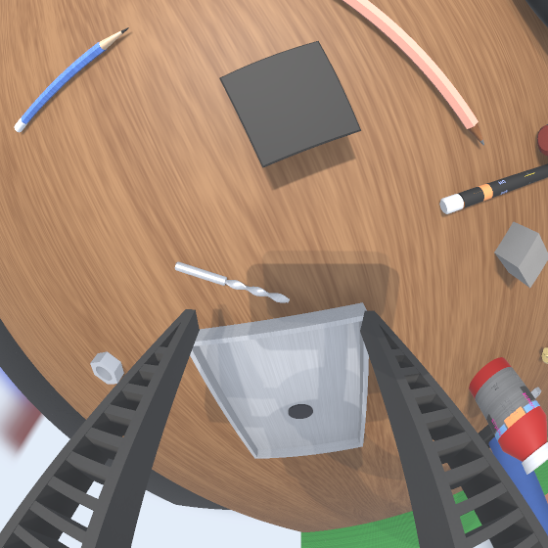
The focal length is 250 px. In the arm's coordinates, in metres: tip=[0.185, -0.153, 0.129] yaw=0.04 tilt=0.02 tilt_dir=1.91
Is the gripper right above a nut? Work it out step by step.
Nut: pixel (110, 365)
Where the gripper would land: (280, 286)
Offset right in the picture ≈ -0.138 m
Offset up in the picture ≈ -0.073 m
Picture right, in the arm's axes = (cos(yaw), sin(yaw)) = (cos(0.04), sin(0.04)) = (0.999, 0.040)
Picture up, in the arm's axes = (-sin(yaw), cos(yaw)) = (-0.040, 0.999)
Move = offset right · picture right + offset up · picture up = -0.138 · (0.999, 0.040) + (-0.073) · (-0.040, 0.999) = (-0.135, -0.078) m
Goal = tip + move = (0.185, -0.153) + (-0.135, -0.078) = (0.050, -0.231) m
Length of the move = √((-0.135)² + (-0.078)²) = 0.156 m
Lined up (within 0.02 m)? 0.156 ≥ 0.02, so no
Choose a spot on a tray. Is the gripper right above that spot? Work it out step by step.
Tray: pixel (290, 380)
Where the gripper would land: (280, 286)
Offset right in the picture ≈ 0.008 m
Offset up in the picture ≈ -0.076 m
Picture right, in the arm's axes = (cos(yaw), sin(yaw)) = (cos(0.04), sin(0.04)) = (0.999, 0.040)
Picture up, in the arm's axes = (-sin(yaw), cos(yaw)) = (-0.040, 0.999)
Move = offset right · picture right + offset up · picture up = 0.008 · (0.999, 0.040) + (-0.076) · (-0.040, 0.999) = (0.011, -0.076) m
Goal = tip + move = (0.185, -0.153) + (0.011, -0.076) = (0.196, -0.229) m
Length of the move = √(0.011² + (-0.076)²) = 0.077 m
Lined up (within 0.02 m)? 0.077 ≥ 0.02, so no
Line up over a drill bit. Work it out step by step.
Drill bit: pixel (230, 283)
Where the gripper would land: (280, 286)
Offset right in the picture ≈ -0.028 m
Offset up in the picture ≈ 0.003 m
Picture right, in the arm's axes = (cos(yaw), sin(yaw)) = (cos(0.04), sin(0.04)) = (0.999, 0.040)
Picture up, in the arm's axes = (-sin(yaw), cos(yaw)) = (-0.040, 0.999)
Move = offset right · picture right + offset up · picture up = -0.028 · (0.999, 0.040) + 0.003 · (-0.040, 0.999) = (-0.028, 0.002) m
Goal = tip + move = (0.185, -0.153) + (-0.028, 0.002) = (0.157, -0.151) m
Length of the move = √((-0.028)² + 0.002²) = 0.028 m
Lined up before moving (within 0.02 m)? 0.028 ≥ 0.02, so no
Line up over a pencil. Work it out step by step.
Pencil: pixel (420, 62)
Where the gripper would land: (280, 286)
Offset right in the picture ≈ 0.070 m
Offset up in the picture ≈ 0.128 m
Picture right, in the arm's axes = (cos(yaw), sin(yaw)) = (cos(0.04), sin(0.04)) = (0.999, 0.040)
Picture up, in the arm's axes = (-sin(yaw), cos(yaw)) = (-0.040, 0.999)
Move = offset right · picture right + offset up · picture up = 0.070 · (0.999, 0.040) + 0.128 · (-0.040, 0.999) = (0.065, 0.131) m
Goal = tip + move = (0.185, -0.153) + (0.065, 0.131) = (0.250, -0.022) m
Length of the move = √(0.065² + 0.131²) = 0.146 m
Lined up before moving (within 0.02 m)? 0.146 ≥ 0.02, so no
